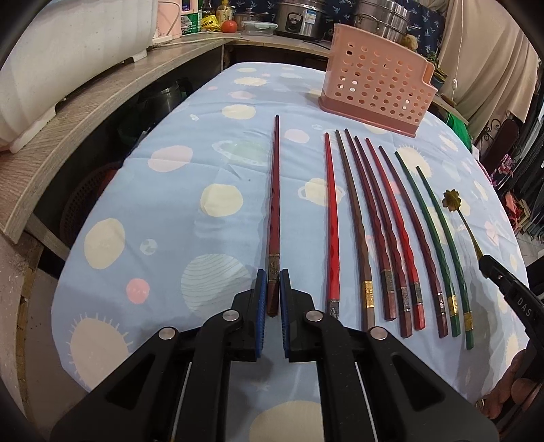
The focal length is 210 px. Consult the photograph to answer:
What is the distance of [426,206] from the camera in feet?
0.625

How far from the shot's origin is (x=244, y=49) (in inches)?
23.68

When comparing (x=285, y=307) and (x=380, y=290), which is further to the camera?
(x=380, y=290)

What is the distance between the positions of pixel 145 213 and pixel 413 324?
23.8 centimetres

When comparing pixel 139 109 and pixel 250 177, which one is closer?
pixel 250 177

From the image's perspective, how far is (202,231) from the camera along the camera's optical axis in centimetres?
15.1

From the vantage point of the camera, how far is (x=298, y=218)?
0.167 m

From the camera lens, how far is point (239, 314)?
74mm

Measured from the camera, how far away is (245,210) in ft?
0.543

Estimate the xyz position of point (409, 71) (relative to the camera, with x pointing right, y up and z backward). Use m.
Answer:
(0.202, 0.219, -0.197)

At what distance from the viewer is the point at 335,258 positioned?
0.146m

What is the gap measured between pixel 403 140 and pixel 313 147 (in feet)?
0.578

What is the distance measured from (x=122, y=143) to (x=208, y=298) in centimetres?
58.9

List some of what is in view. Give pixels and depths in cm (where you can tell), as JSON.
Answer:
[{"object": "wooden counter", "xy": [85, 112]}, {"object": "dark red chopstick", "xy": [274, 190], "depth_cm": 17.9}]

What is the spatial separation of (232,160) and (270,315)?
145 millimetres

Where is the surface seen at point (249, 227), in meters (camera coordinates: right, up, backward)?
(-0.017, -0.005, -0.157)

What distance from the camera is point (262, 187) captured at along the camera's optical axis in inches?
7.12

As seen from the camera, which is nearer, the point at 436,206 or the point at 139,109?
the point at 436,206
